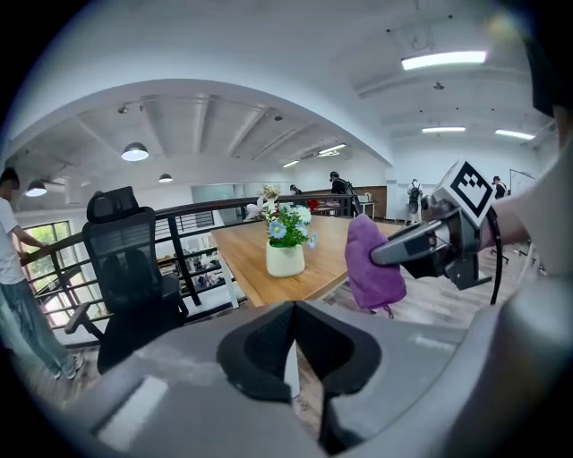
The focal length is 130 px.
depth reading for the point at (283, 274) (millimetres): 325
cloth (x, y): (374, 263)
